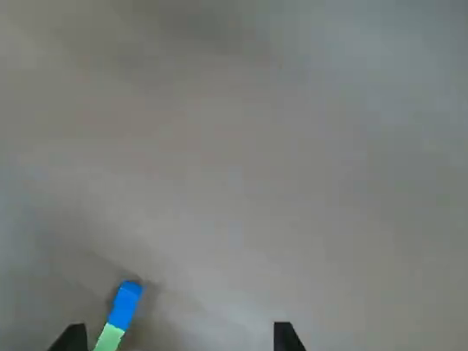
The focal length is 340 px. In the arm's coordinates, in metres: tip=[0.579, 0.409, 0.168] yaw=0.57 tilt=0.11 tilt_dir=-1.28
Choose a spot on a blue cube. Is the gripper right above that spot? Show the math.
Blue cube: at (129, 302)
Going straight down, the gripper lands at: (198, 229)
Error right in the image: about -0.063 m
Error up in the image: about -0.062 m
Image right, in the arm's axes = (cos(yaw), sin(yaw)) = (cos(0.57), sin(0.57)) = (0.842, 0.540)
Image up, in the arm's axes = (-sin(yaw), cos(yaw)) = (-0.540, 0.842)
Move = error right * image right + error up * image up = -0.063 * (0.842, 0.540) + (-0.062) * (-0.540, 0.842) = (-0.020, -0.086) m
Goal = tip + move = (0.579, 0.409) + (-0.020, -0.086) = (0.559, 0.323) m
Distance to move = sqrt((-0.020)^2 + (-0.086)^2) = 0.088 m
Lined up (within 0.02 m)? 0.088 >= 0.02, so no
